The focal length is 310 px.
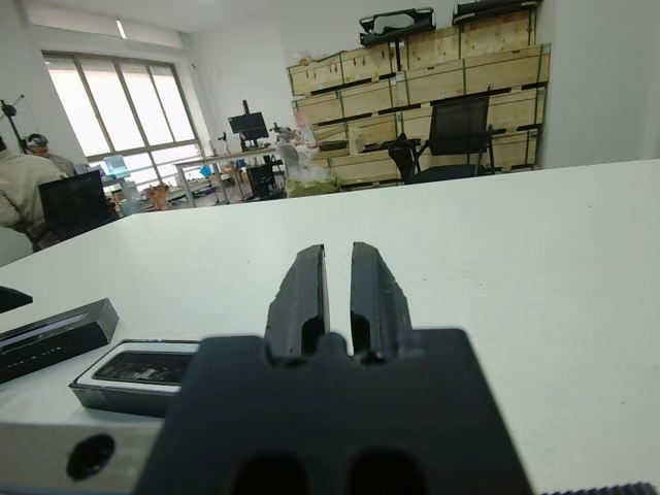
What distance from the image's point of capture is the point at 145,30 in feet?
12.546

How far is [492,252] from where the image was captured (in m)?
0.320

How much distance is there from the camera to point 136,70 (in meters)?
4.016

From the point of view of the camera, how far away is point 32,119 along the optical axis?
281.1 cm

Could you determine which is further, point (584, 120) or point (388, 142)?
point (388, 142)

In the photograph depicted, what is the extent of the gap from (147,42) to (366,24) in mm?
3301

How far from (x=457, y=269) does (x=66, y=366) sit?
1.187 ft

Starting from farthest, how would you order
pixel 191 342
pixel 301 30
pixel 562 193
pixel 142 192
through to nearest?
pixel 142 192
pixel 301 30
pixel 562 193
pixel 191 342

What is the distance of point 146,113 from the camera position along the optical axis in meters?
4.138

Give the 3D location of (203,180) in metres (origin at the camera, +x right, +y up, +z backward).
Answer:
(-1.721, 1.053, -3.841)

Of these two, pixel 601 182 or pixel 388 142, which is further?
pixel 388 142

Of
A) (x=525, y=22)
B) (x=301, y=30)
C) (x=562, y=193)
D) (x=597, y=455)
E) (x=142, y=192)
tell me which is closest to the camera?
(x=597, y=455)

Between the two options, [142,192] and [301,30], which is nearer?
[301,30]

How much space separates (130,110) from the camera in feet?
12.920

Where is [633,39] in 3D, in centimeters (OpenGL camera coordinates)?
(159.9, 122.9, -157.3)

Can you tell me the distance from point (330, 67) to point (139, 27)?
3.049 metres

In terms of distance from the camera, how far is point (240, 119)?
11.113 feet

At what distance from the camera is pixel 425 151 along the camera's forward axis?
2429 mm

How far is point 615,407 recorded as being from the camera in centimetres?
14.6

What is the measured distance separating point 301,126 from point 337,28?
808 millimetres

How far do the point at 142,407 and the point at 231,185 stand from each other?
3.997 meters

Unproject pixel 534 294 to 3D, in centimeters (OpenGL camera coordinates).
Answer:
(15.3, -2.3, -24.1)

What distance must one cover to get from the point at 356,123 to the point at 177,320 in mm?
2635
